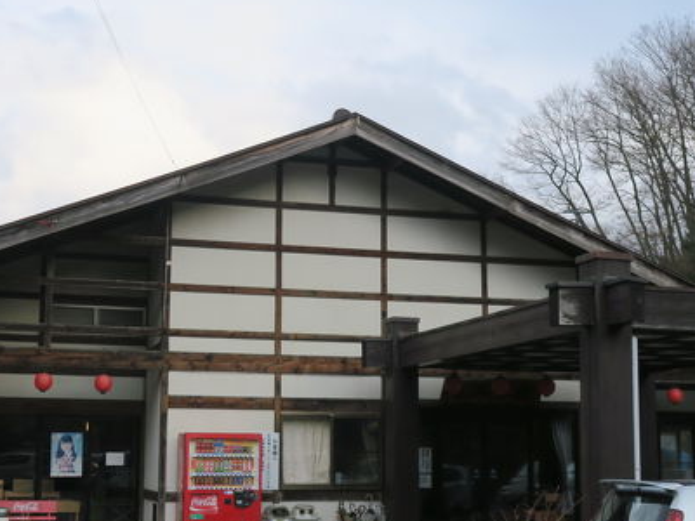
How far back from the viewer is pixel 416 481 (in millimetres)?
17276

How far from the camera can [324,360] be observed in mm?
18385

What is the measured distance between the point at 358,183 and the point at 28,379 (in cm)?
680

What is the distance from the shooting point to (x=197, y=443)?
55.3ft

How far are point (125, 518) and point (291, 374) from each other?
3.99 m

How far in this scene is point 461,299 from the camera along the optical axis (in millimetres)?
19367

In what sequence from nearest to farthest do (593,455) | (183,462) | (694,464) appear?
(593,455) → (183,462) → (694,464)

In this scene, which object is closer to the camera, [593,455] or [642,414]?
[593,455]

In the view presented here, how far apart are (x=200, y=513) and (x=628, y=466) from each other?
7924mm

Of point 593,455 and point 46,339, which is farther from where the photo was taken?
point 46,339

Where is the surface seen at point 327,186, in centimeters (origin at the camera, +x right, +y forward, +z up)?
(-36, 1902, 132)

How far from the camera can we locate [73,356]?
16.9 m

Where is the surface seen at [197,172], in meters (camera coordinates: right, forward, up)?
(-2.43, 17.08, 1.42)

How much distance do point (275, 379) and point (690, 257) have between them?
2703cm

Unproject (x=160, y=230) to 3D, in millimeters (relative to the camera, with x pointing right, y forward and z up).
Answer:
(-3205, 18060, 522)

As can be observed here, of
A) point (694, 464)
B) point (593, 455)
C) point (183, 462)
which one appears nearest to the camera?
point (593, 455)

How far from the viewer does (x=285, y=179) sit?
18806 mm

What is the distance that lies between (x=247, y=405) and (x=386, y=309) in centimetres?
305

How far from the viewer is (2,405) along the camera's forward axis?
58.9 ft

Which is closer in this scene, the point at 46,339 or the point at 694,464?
the point at 46,339

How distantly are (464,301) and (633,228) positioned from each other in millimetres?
30053

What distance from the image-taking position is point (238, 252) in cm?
1831

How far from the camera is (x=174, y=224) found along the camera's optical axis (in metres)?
18.0
